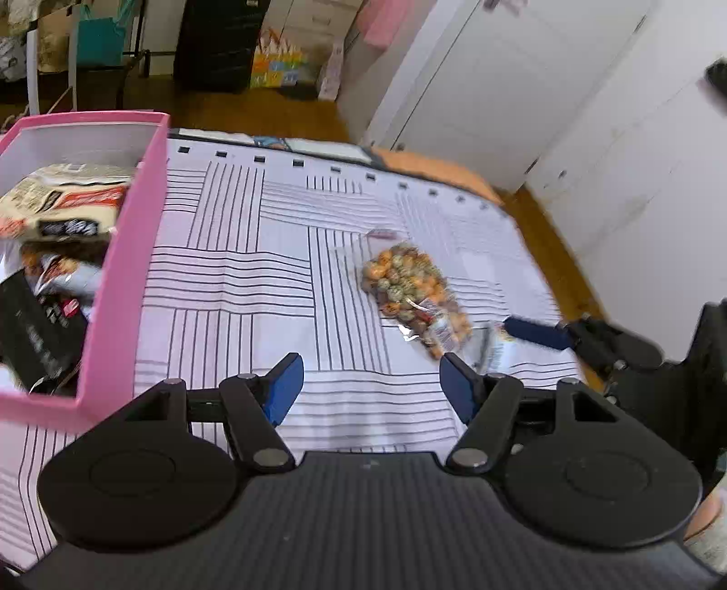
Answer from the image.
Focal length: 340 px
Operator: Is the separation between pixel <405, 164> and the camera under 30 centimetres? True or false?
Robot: False.
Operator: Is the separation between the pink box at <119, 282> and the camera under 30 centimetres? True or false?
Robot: True.
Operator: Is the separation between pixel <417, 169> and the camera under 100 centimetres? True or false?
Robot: True.
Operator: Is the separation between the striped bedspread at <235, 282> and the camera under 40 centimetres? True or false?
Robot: True.
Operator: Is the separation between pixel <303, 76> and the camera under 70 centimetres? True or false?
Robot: False.
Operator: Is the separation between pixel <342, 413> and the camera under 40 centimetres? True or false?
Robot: True.
